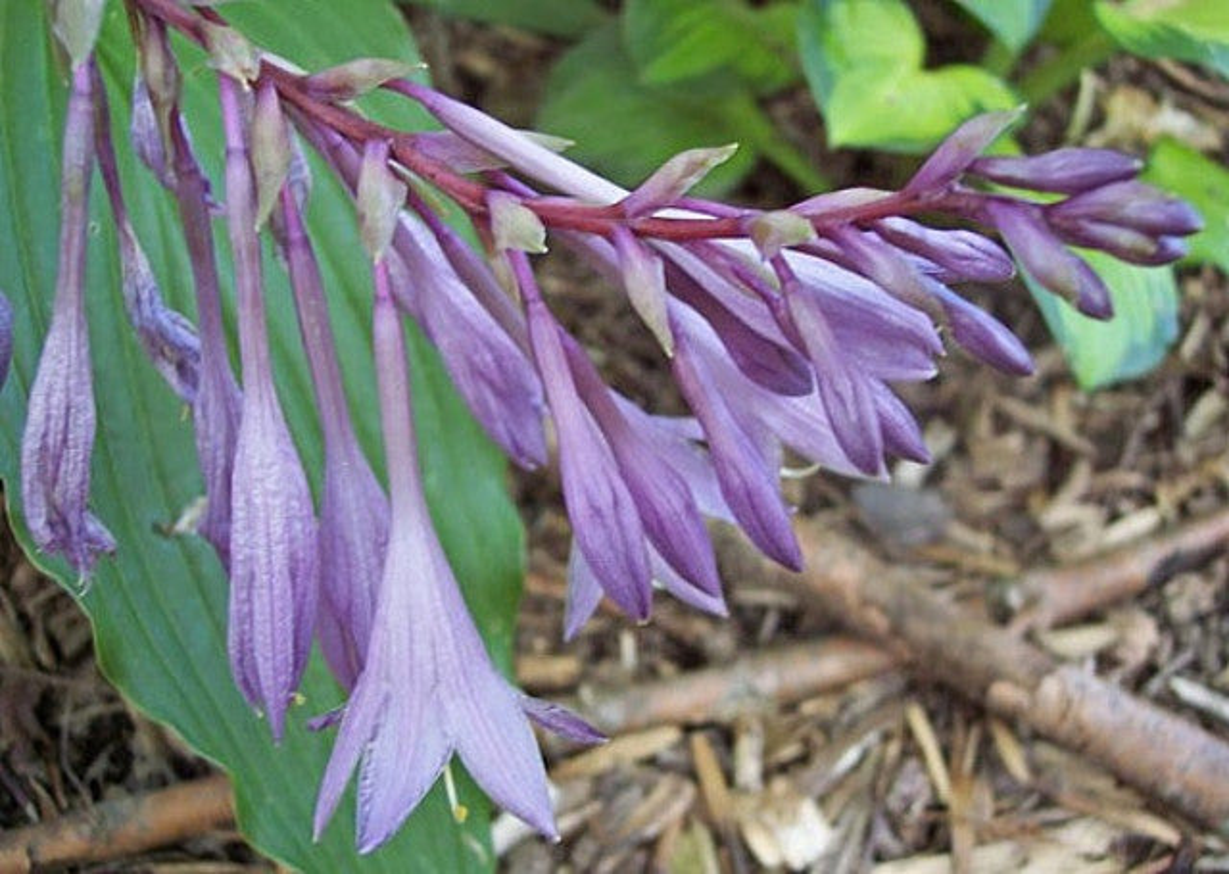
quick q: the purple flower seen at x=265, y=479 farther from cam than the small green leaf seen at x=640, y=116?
no

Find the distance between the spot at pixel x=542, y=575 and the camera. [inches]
11.9

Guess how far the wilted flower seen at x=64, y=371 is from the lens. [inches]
7.8

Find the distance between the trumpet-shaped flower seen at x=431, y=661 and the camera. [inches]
7.7

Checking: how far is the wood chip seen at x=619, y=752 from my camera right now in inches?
11.2

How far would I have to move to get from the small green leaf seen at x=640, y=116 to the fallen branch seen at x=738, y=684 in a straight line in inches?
3.4

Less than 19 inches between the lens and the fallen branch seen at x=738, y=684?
yes

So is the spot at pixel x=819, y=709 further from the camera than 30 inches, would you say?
no

